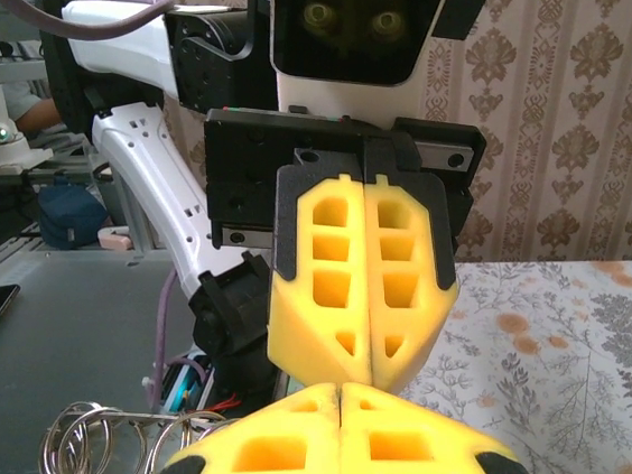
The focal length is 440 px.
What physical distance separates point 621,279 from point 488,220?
8.20 inches

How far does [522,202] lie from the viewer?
69.3 centimetres

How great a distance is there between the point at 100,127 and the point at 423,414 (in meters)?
0.430

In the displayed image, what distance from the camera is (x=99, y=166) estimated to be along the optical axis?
844 millimetres

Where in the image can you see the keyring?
(82, 451)

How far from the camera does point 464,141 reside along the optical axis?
163mm

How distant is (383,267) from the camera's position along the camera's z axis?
0.118 meters

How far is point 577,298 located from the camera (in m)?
0.573

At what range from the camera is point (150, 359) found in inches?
21.14

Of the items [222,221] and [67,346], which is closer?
[222,221]

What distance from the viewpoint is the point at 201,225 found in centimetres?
41.4

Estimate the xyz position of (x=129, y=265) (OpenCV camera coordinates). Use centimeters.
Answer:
(-30.8, 4.6, 73.4)

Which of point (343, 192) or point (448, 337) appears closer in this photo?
point (343, 192)

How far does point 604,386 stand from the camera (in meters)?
0.444

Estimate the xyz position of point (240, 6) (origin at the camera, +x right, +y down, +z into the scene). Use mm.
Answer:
(-103, -317, 602)

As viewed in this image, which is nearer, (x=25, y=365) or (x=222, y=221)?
(x=222, y=221)

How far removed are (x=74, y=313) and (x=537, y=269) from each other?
0.677 m

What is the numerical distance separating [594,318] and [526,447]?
231 millimetres
